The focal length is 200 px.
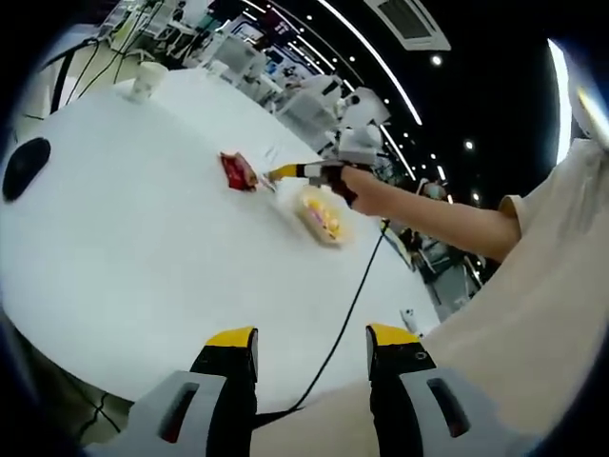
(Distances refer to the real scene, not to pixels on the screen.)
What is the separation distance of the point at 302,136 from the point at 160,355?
1927 millimetres

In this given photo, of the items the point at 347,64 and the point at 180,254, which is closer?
the point at 180,254

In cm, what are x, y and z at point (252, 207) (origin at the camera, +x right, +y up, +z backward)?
(-10.8, 4.9, -37.9)

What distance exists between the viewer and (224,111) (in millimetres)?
532

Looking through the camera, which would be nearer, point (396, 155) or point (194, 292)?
point (194, 292)

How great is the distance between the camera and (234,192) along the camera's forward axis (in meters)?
0.359

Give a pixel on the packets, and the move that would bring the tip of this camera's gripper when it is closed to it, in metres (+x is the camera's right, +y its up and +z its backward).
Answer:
(238, 171), offset (-0.137, 0.171, -0.249)

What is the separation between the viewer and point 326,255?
49.5 centimetres

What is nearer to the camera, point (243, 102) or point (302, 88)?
point (243, 102)

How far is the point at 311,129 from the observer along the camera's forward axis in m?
1.717

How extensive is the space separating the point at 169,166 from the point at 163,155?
0.090 feet

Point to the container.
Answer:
[319,214]

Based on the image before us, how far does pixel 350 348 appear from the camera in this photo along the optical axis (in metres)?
0.345

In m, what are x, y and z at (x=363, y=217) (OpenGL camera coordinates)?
(0.307, 0.083, -1.091)

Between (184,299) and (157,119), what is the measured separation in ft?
1.189

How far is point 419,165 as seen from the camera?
15.780 ft

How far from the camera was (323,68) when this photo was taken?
4395mm

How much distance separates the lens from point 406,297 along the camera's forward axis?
0.877 metres

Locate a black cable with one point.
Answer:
(352, 305)

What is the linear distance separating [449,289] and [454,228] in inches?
235.56
